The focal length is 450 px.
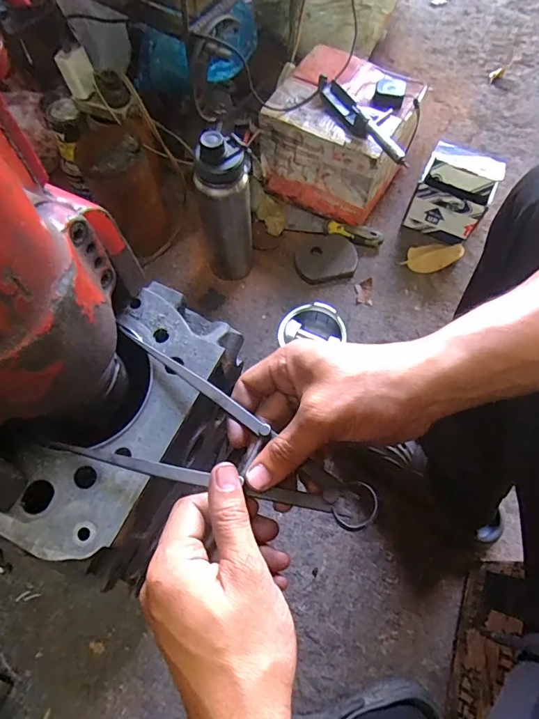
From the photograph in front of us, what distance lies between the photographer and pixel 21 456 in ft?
0.989

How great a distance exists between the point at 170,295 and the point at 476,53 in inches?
44.67

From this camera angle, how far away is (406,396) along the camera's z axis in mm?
251

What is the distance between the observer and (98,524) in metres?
0.285

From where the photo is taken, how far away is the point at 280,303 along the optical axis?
2.566 ft

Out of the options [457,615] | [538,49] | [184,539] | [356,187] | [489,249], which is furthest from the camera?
[538,49]

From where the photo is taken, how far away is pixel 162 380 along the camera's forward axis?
0.323 metres

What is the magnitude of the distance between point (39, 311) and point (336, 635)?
0.590 meters

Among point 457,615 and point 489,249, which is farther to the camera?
point 457,615

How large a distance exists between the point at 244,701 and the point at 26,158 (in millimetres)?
282

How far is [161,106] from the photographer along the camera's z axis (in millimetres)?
907

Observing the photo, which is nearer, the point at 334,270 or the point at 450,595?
the point at 450,595

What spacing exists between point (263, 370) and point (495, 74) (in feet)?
3.680

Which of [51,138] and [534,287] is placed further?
[51,138]

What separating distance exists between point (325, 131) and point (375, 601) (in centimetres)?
71.1

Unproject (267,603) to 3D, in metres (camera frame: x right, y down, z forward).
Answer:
(-0.001, 0.118, 0.215)

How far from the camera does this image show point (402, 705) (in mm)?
526

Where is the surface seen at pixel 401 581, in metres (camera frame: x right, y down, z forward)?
(0.183, 0.308, 0.619)

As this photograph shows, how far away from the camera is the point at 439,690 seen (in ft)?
1.853

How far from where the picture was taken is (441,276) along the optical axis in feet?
2.655

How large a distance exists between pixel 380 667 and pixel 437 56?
1249 mm

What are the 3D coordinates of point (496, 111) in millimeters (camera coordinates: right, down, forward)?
(500, -547, 983)

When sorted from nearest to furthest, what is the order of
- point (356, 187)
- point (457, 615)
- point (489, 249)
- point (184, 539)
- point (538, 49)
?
point (184, 539)
point (489, 249)
point (457, 615)
point (356, 187)
point (538, 49)
